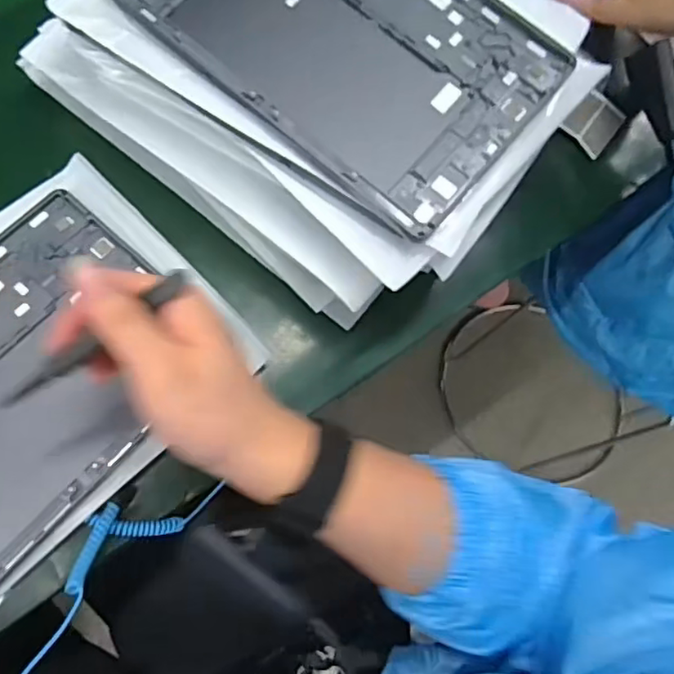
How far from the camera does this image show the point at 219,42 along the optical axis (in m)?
0.378

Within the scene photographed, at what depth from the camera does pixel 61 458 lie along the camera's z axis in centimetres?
34.6

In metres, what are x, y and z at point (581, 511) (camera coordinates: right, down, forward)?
(0.126, 0.094, 0.339)

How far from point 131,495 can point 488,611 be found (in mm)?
213

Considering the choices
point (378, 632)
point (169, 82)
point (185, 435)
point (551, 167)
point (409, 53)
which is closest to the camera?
point (185, 435)

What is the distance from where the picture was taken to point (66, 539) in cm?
33.7

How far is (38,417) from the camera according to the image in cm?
34.8

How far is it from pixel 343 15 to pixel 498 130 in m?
0.124

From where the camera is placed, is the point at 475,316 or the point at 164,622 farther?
the point at 475,316

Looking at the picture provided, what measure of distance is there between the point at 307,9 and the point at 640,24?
284mm

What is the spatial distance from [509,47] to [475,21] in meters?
0.028

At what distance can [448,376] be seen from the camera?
4.052ft

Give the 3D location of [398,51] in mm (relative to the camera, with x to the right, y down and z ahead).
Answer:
(35, -182, 402)

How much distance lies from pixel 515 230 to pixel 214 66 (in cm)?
26.3

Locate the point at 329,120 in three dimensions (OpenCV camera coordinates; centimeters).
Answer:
(-0.8, -13.2, 37.9)

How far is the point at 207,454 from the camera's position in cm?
26.4

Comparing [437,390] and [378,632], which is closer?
[378,632]

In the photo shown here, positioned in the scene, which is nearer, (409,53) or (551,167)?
(409,53)

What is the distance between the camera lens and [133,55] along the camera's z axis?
36.5 centimetres

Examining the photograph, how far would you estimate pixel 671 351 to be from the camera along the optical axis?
0.721 metres

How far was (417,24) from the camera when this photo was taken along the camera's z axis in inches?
16.08

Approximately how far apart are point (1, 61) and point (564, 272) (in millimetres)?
633

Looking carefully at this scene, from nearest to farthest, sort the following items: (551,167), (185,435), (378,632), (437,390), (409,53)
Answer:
(185,435), (409,53), (378,632), (551,167), (437,390)
